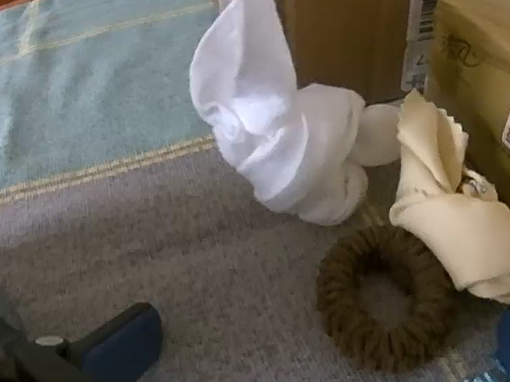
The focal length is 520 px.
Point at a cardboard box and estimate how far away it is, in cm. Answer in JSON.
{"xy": [361, 33], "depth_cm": 18.9}
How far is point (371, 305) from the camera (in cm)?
14.9
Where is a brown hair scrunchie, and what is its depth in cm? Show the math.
Location: (380, 248)
Edges: (317, 289), (447, 306)
Apparent span = sqrt((447 - 317)^2 + (306 - 289)^2) = 131 px
True span: about 3.8 cm
Depth = focal length * true span / apparent span = 520 * 3.8 / 131 = 15.1 cm
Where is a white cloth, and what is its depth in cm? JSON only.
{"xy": [303, 148], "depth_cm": 14.6}
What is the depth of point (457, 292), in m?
0.157
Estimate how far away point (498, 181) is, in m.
0.178
